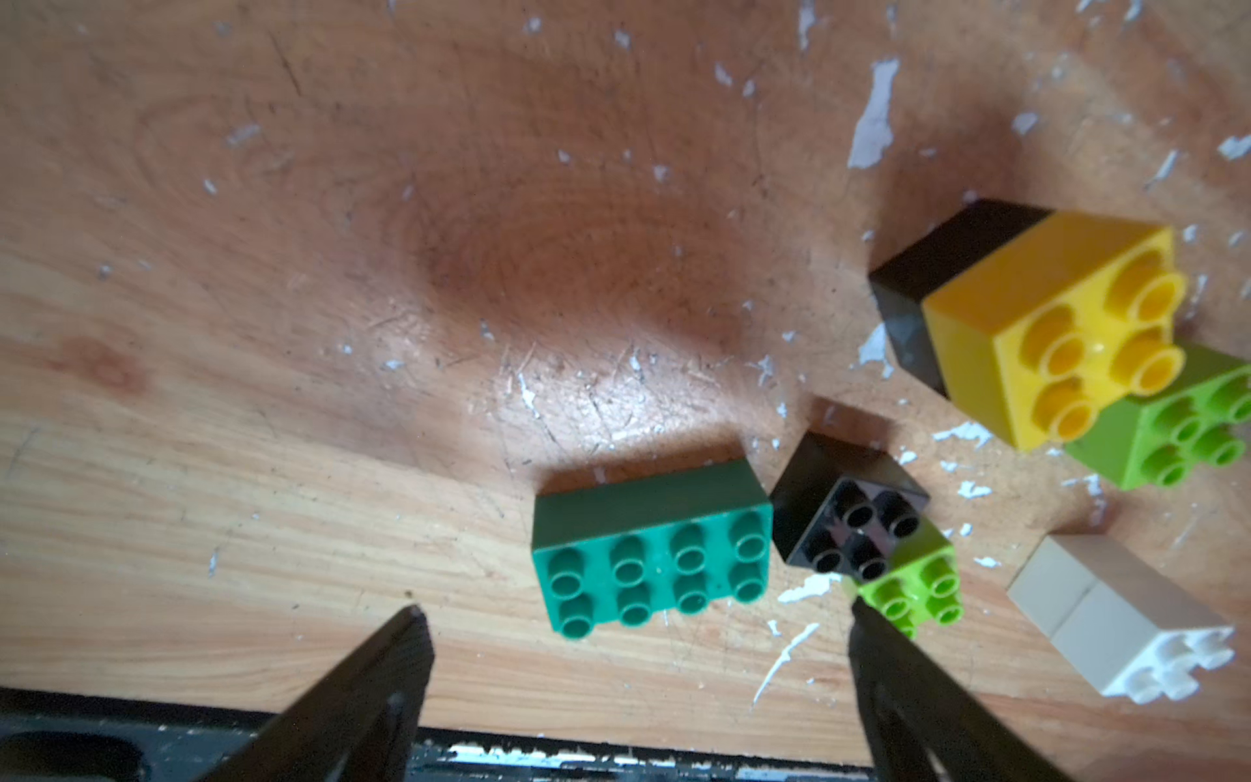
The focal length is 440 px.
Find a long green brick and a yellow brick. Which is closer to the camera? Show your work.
Long green brick: at (645, 547), depth ≈ 11.6 cm
Yellow brick: at (1049, 324), depth ≈ 7.8 cm
Compare the depths: 7.8 < 11.6
Closer to the camera: yellow brick
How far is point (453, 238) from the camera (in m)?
0.094
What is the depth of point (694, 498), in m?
0.121
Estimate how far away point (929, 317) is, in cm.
9.5
